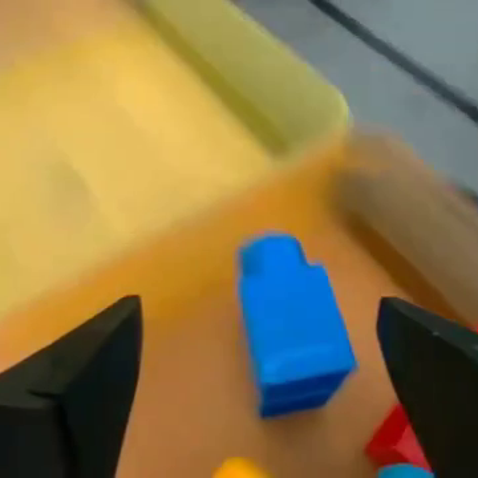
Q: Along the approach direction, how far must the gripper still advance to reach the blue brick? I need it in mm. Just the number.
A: 25
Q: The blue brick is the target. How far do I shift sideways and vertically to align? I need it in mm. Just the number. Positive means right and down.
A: 12, 18
